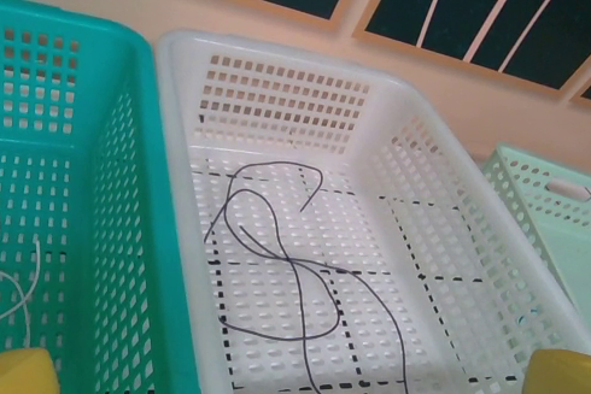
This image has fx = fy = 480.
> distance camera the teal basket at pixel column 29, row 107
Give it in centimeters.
around 36.5 cm
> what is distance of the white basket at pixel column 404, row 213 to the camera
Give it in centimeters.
around 45.6 cm
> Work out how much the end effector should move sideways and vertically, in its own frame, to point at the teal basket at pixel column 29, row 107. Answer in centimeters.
left 19.9 cm and down 2.8 cm
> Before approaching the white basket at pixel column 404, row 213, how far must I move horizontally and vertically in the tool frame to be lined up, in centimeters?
right 11.2 cm and down 14.4 cm
